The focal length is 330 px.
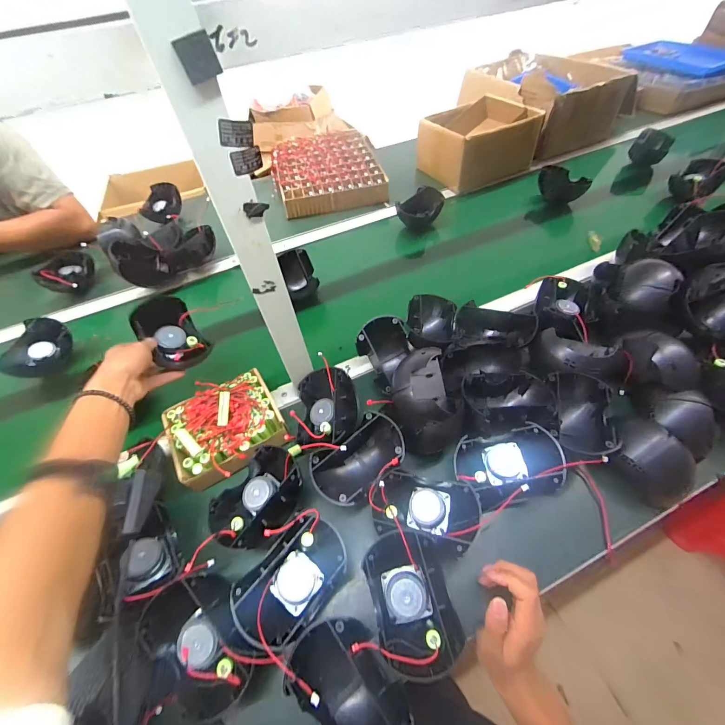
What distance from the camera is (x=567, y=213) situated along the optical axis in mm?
906

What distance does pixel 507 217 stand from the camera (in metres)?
0.954

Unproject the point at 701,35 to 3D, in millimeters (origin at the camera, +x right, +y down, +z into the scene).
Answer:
(1350, -1302, 1332)

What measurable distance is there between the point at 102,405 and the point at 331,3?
1.477ft

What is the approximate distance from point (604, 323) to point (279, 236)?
2.660 ft

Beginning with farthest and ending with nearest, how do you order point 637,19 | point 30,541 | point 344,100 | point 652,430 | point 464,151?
point 344,100 → point 637,19 → point 464,151 → point 652,430 → point 30,541

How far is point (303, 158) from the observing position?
1080mm

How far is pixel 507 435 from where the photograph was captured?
1.596 feet

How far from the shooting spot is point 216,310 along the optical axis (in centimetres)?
70.5

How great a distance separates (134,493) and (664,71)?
1.935 metres

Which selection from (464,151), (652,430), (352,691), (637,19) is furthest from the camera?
(637,19)

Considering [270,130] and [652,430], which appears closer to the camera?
[652,430]

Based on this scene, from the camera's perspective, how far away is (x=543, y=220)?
3.059ft

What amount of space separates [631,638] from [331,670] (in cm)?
100.8

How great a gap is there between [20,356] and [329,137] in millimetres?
1079

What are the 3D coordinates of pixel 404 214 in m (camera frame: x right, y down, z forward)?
(0.104, -0.373, 0.841)

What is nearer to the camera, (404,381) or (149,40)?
(149,40)

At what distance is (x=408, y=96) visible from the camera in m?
1.930

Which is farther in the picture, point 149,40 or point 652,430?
point 652,430

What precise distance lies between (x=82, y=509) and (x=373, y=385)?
0.412 m

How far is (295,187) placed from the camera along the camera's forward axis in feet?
3.161

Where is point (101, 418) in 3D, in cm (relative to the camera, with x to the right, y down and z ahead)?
(-29.0, 6.2, 37.3)

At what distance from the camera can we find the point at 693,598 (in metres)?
1.010
